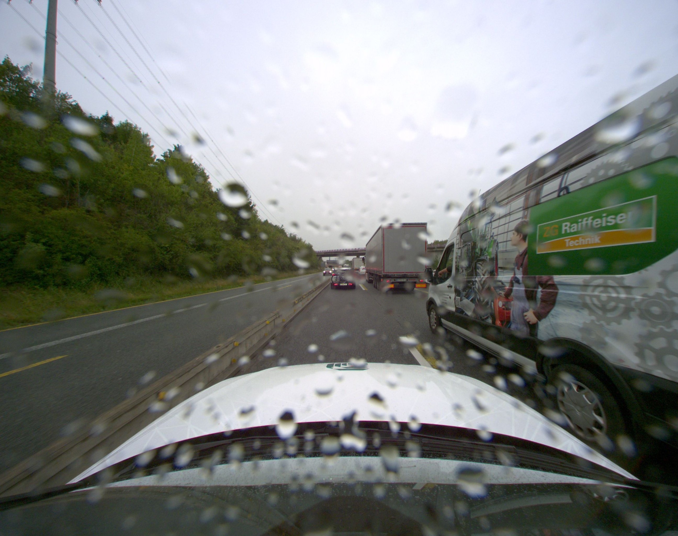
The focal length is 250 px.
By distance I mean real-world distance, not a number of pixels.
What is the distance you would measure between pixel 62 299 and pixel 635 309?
15445mm

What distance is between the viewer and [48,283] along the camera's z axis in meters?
10.8

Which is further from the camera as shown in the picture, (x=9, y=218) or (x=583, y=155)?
(x=9, y=218)

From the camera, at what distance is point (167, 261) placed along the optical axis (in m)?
17.3

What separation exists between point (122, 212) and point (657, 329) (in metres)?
23.8

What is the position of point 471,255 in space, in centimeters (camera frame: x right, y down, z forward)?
(200, -18, 399)

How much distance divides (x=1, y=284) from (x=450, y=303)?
52.0 feet

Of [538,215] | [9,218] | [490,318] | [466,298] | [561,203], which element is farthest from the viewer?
[9,218]

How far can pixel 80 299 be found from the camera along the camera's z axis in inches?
400

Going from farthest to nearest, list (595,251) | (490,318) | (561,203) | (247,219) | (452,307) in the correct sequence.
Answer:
(247,219) → (452,307) → (490,318) → (561,203) → (595,251)

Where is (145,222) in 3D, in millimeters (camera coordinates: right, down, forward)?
(-13602, -3013, 17434)

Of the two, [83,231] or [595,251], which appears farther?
[83,231]

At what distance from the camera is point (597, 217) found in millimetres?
1950

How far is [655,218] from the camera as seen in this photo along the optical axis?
1.58m

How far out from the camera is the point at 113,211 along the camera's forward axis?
1668 cm

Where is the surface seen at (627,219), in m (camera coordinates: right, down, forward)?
(1.94, -0.32, 1.73)

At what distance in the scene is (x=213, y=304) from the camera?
434 inches

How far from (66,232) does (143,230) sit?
17.7ft

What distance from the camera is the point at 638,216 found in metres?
1.68

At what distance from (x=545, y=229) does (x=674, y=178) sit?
3.21 ft

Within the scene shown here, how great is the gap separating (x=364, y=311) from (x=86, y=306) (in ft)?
34.4

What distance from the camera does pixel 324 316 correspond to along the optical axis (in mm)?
8092

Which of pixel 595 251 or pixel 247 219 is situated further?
pixel 247 219
